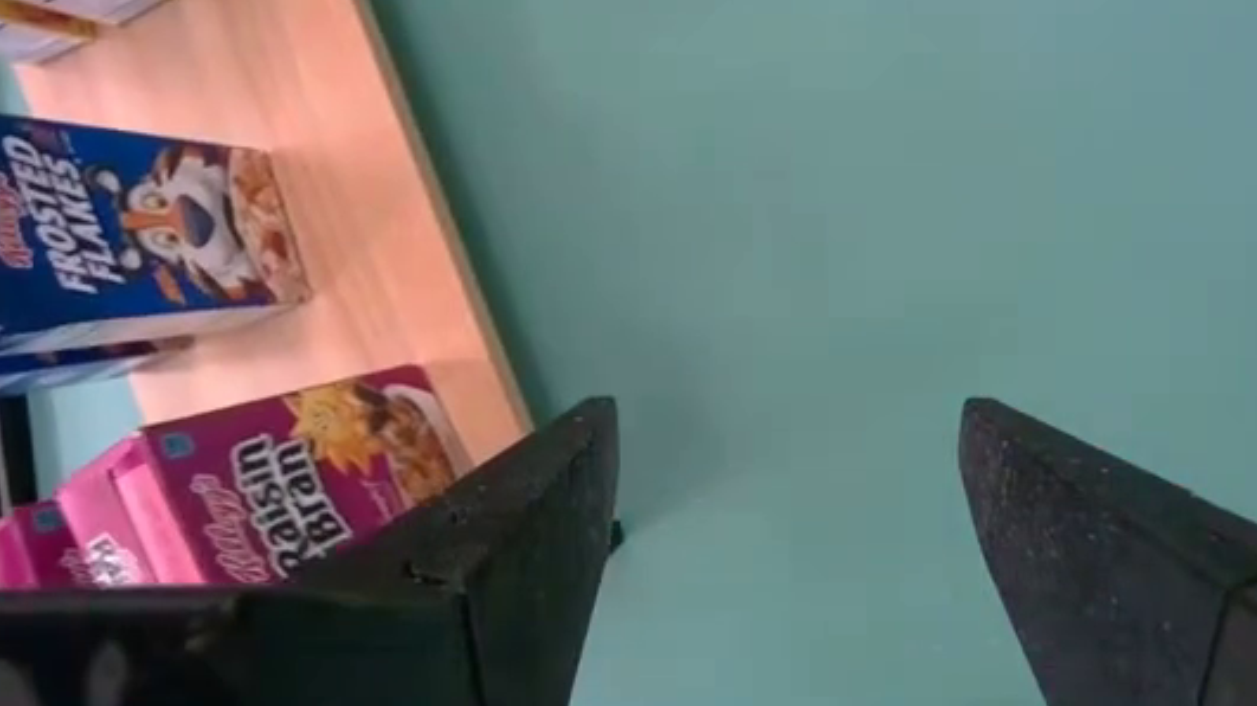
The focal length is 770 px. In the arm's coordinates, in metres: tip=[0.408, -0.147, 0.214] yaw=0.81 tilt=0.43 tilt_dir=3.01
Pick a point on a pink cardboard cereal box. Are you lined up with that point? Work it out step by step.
Pink cardboard cereal box: pixel (285, 470)
Going straight down, the gripper lands at: (885, 341)
Gap right in the picture ~ -0.181 m
Gap up in the picture ~ -0.037 m
Picture right, in the arm's axes = (cos(yaw), sin(yaw)) = (cos(0.81), sin(0.81)) = (0.689, 0.724)
Picture up, in the arm's axes = (-sin(yaw), cos(yaw)) = (-0.724, 0.689)
Move = gap right * picture right + gap up * picture up = -0.181 * (0.689, 0.724) + (-0.037) * (-0.724, 0.689) = (-0.098, -0.157) m
Goal = tip + move = (0.408, -0.147) + (-0.098, -0.157) = (0.310, -0.304) m
Length of the move = sqrt((-0.098)**2 + (-0.157)**2) = 0.185 m
Lined up (within 0.02 m)? 0.185 >= 0.02, so no
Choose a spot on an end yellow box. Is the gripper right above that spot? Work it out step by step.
End yellow box: pixel (17, 31)
Going straight down, the gripper lands at: (885, 341)
Gap right in the picture ~ -0.377 m
Gap up in the picture ~ 0.138 m
Picture right, in the arm's axes = (cos(yaw), sin(yaw)) = (cos(0.81), sin(0.81)) = (0.689, 0.724)
Picture up, in the arm's axes = (-sin(yaw), cos(yaw)) = (-0.724, 0.689)
Move = gap right * picture right + gap up * picture up = -0.377 * (0.689, 0.724) + 0.138 * (-0.724, 0.689) = (-0.360, -0.178) m
Goal = tip + move = (0.408, -0.147) + (-0.360, -0.178) = (0.048, -0.325) m
Length of the move = sqrt((-0.360)**2 + (-0.178)**2) = 0.402 m
Lined up (within 0.02 m)? 0.402 >= 0.02, so no
